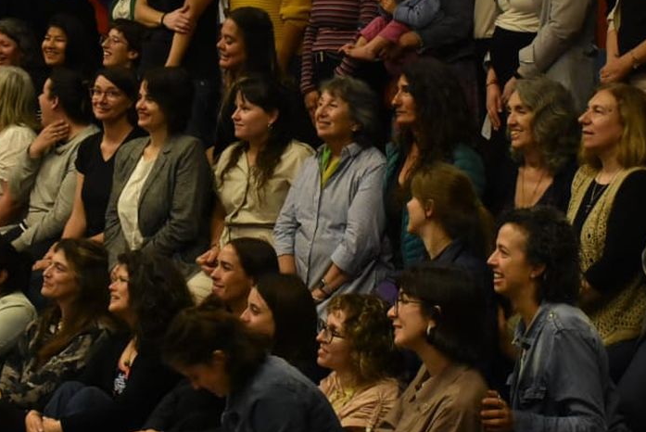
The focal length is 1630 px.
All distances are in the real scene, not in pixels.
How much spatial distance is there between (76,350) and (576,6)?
73.9 inches

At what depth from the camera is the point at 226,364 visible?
3.95 m

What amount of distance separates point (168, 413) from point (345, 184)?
963 millimetres

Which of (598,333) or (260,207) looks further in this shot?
(260,207)

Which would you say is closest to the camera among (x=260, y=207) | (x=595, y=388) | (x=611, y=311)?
(x=595, y=388)

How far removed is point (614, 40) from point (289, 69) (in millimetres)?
1424

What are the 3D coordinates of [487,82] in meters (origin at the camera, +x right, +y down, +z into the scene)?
(0.56, -0.45, 5.50)

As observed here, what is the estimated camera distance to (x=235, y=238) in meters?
4.97

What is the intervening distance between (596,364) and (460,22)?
1.93 metres

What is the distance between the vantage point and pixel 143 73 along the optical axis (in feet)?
19.2

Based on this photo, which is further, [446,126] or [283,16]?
[283,16]

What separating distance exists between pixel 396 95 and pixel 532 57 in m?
0.44

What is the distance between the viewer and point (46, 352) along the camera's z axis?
16.9 feet

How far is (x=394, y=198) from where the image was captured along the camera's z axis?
16.5 ft

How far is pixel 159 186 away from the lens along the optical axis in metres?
5.53

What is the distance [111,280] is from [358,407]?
1122 millimetres

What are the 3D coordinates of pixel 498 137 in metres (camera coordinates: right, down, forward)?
(0.56, -0.25, 5.20)

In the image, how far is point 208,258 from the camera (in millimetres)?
5281

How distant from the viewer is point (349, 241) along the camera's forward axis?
4.98 meters

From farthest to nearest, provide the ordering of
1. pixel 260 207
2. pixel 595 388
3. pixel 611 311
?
1. pixel 260 207
2. pixel 611 311
3. pixel 595 388

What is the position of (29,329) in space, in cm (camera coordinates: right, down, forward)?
(-94, 36, 527)

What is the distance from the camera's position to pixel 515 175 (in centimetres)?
498

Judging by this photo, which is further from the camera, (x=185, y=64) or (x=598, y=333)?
(x=185, y=64)
